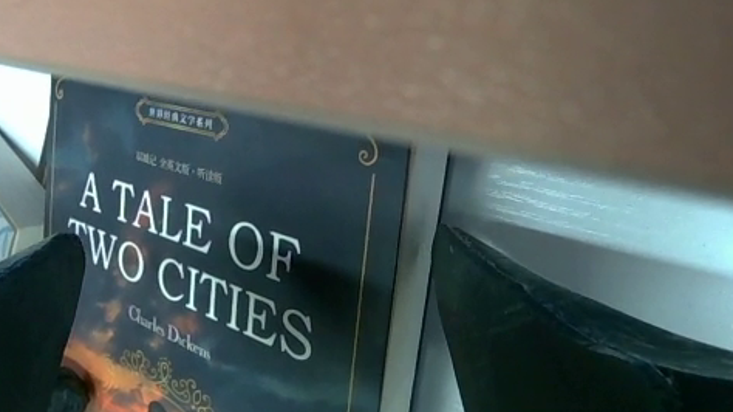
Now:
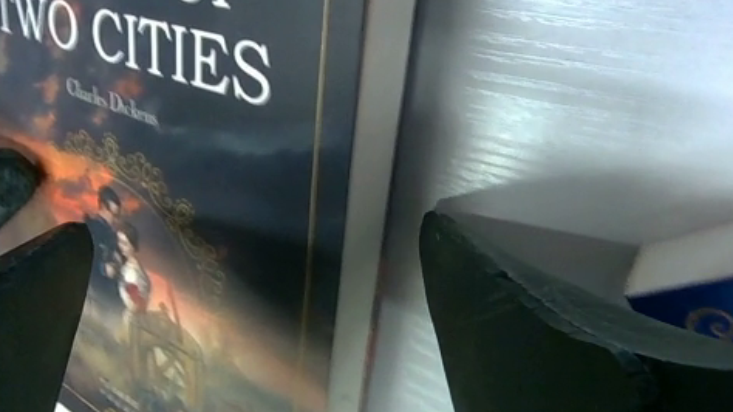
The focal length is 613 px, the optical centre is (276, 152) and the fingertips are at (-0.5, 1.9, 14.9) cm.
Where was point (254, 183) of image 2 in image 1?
out of view
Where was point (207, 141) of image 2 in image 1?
[254, 382]
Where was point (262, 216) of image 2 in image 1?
out of view
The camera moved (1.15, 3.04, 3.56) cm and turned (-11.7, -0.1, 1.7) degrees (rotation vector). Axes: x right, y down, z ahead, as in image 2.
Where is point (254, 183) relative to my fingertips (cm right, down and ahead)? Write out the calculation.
In image 1: out of view, so can't triangulate
Depth ≈ 13.5 cm
Right of the camera = (x - centre x) × depth / focal length = (254 - 276) × 13.5 / 613 = -0.5 cm
Down from the camera = (y - centre y) × depth / focal length = (183 - 152) × 13.5 / 613 = 0.7 cm
Offset = (right, down, depth) - fingertips = (-0.5, 0.7, 13.5) - (-0.5, 1.9, 14.9) = (0.0, -1.2, -1.4) cm
Between the fingers? no
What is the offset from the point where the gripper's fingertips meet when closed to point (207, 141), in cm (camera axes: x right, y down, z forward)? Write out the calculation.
In image 1: (254, 382)
Lens distortion: small
Without the rotation = (254, 382) rotated by (11.7, 0.1, -1.7) degrees = (261, 248)
Disparity in y = 248 - 141 = 107 px
Pixels from centre = 248 - 152 = 96 px
Depth = (focal length × move down - pixels from centre × move ahead) / disparity = (613 × 3.04 - 96 × 3.56) / 107 = (1863.52 - 341.76) / 107 = 1521.76 / 107 = 14.2 cm
Right of the camera = (x - centre x) × depth / focal length = (207 - 276) × 14.2 / 613 = -1.6 cm
Down from the camera = (y - centre y) × depth / focal length = (141 - 152) × 14.2 / 613 = -0.3 cm
Offset = (right, down, depth) - fingertips = (-1.6, -0.3, 14.2) - (-0.5, 1.9, 14.9) = (-1.1, -2.2, -0.7) cm
Between the fingers? no
